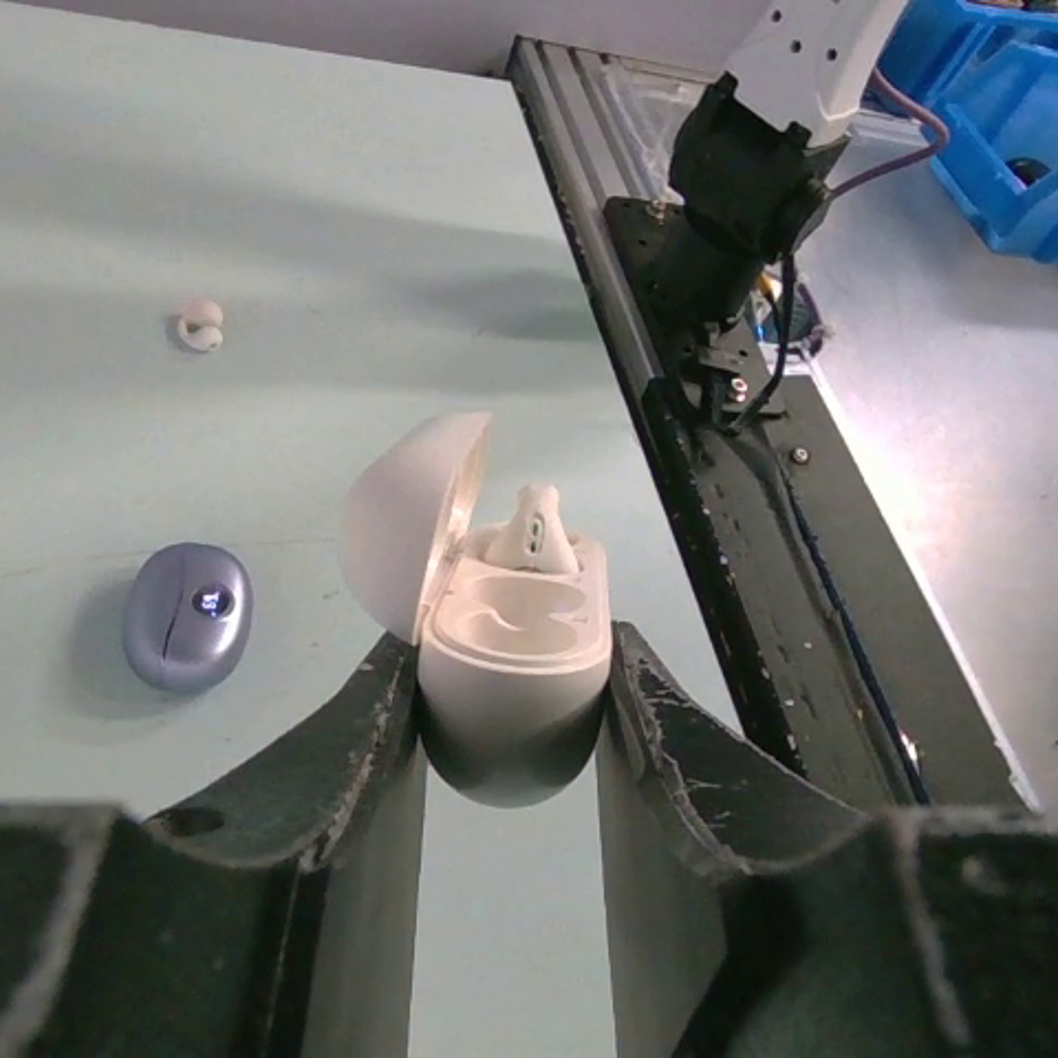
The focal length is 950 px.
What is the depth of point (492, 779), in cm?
11.6
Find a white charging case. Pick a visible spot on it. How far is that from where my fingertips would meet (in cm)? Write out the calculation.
Where the fingertips would meet: at (521, 651), depth ~ 14.9 cm
White charging case: at (508, 627), depth ~ 11.7 cm
Forward = object depth - fingertip depth = 11.7 - 14.9 = -3.2 cm
Right of the fingertips ~ -0.1 cm
Down from the fingertips ~ -0.7 cm
Distance = sqrt(forward**2 + right**2 + down**2) = sqrt((-3.2)**2 + (-0.1)**2 + (-0.7)**2) = 3.3 cm
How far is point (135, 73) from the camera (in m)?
0.605
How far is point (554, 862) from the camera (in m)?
0.383
